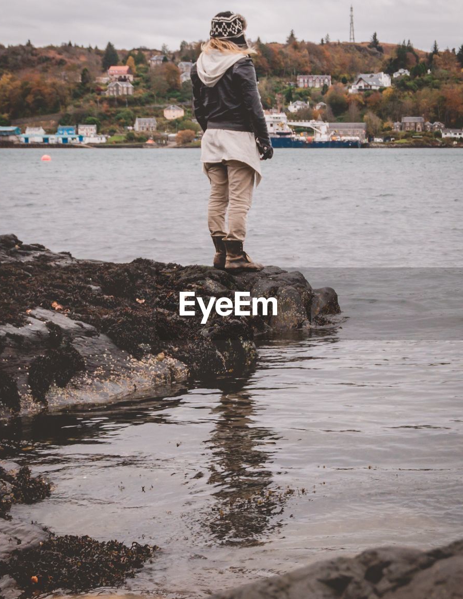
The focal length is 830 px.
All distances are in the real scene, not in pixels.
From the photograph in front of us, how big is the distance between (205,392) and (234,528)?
2.87 metres

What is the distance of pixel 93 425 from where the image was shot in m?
5.89

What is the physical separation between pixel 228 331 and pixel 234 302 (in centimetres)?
84

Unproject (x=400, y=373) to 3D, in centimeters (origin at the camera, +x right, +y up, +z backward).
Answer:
(154, -68, -754)

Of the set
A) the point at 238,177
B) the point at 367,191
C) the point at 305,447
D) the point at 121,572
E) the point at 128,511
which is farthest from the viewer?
the point at 367,191

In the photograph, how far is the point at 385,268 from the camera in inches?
620

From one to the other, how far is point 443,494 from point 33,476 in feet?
7.55

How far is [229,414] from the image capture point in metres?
6.23

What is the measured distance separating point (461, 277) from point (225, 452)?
9.95 meters

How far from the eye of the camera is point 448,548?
6.52 ft

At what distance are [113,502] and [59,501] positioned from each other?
289 mm

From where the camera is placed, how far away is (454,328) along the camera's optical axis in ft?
32.5

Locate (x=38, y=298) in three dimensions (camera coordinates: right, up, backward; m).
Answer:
(-1.76, 0.01, -7.57)

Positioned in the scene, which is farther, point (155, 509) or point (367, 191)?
point (367, 191)

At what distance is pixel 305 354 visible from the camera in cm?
847

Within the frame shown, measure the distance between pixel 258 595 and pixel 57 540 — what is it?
214 centimetres

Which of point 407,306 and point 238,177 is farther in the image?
point 407,306

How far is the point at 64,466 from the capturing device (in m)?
5.03

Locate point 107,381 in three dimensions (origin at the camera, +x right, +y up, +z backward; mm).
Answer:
(-1011, -665, -6716)

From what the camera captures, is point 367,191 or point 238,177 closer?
point 238,177

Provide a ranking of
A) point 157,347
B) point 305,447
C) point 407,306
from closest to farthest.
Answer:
1. point 305,447
2. point 157,347
3. point 407,306

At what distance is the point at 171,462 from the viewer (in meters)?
5.12

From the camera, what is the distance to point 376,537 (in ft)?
13.0
